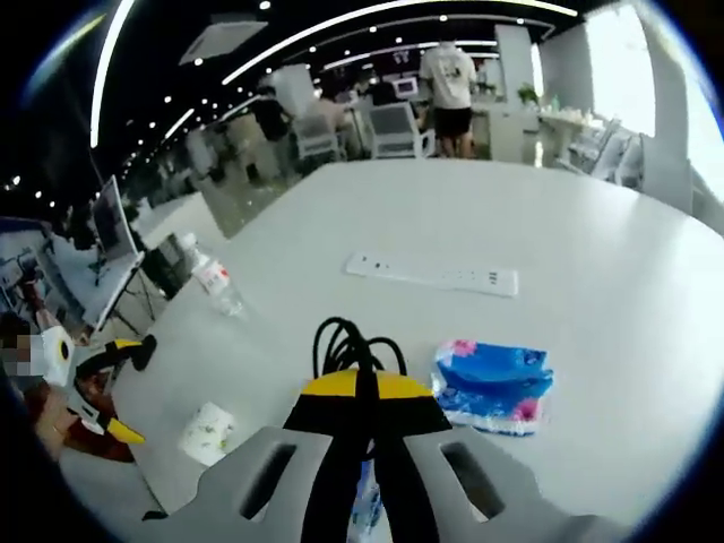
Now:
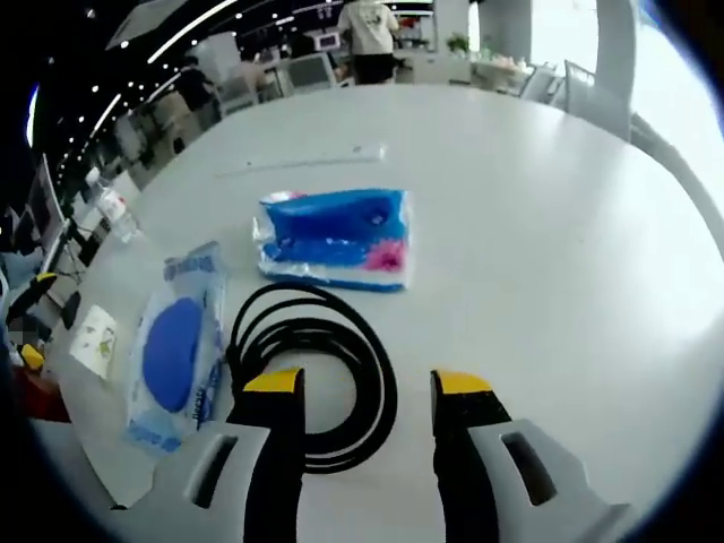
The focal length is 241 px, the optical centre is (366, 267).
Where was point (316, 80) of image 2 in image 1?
[398, 130]
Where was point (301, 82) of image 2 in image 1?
[383, 130]
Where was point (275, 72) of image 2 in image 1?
[353, 113]
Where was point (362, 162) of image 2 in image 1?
[499, 297]
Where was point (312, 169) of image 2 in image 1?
[455, 296]
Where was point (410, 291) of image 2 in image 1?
[537, 435]
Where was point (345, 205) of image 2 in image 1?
[513, 379]
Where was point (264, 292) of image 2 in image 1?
hidden
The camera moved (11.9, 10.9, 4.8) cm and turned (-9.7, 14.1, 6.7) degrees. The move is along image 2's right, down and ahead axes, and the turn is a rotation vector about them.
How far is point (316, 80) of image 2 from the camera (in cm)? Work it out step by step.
Match in image 1: (398, 130)
Lens distortion: too large to triangulate
Depth by eye: about 153.9 cm
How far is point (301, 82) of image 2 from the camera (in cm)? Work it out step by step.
Match in image 1: (383, 130)
Lens distortion: too large to triangulate
Depth by eye: about 155.4 cm
